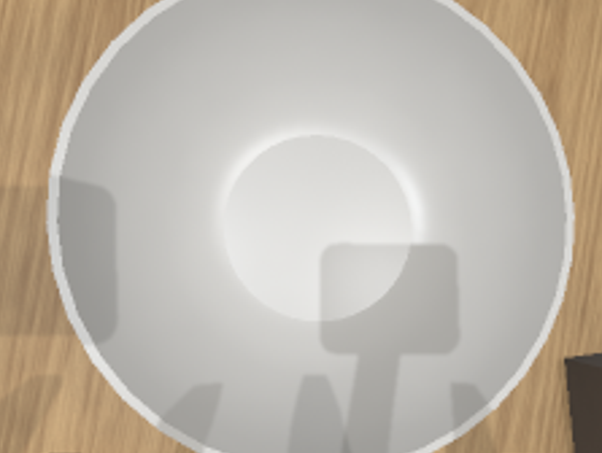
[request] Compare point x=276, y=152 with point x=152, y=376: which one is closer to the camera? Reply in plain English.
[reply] Out of point x=276, y=152 and point x=152, y=376, closest to the camera is point x=152, y=376.
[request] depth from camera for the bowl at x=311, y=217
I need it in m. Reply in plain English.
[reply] The z-distance from the camera to the bowl at x=311, y=217 is 0.287 meters.
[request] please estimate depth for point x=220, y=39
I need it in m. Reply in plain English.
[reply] In this image, the depth of point x=220, y=39 is roughly 0.265 meters.
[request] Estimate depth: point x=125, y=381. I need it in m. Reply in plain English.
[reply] From where the picture was taken, point x=125, y=381 is about 0.237 meters away.
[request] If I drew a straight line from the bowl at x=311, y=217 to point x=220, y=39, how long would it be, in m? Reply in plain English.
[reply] The bowl at x=311, y=217 and point x=220, y=39 sit about 0.072 meters from each other.
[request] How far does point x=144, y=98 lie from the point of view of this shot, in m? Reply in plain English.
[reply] From the lens, point x=144, y=98 is about 0.261 meters away.
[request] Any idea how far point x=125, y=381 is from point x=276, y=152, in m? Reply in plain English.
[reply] Measured point to point, point x=125, y=381 and point x=276, y=152 are 0.103 meters apart.
